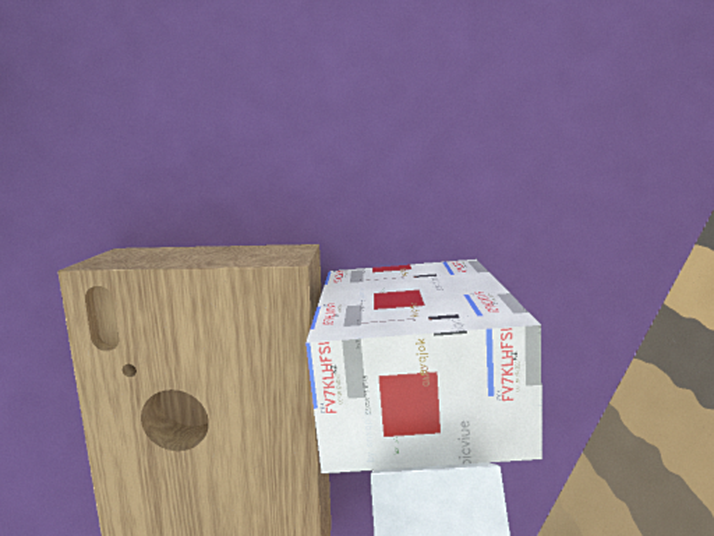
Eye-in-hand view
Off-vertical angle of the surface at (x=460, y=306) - 0 degrees
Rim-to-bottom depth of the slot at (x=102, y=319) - 0.3 inches
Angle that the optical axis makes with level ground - 77 degrees
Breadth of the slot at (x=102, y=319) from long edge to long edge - 0.5 inches
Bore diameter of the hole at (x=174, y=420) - 1.3 inches
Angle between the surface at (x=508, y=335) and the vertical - 89 degrees
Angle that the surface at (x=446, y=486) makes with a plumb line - 58 degrees
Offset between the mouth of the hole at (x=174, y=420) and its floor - 0.9 inches
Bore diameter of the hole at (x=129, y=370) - 0.3 inches
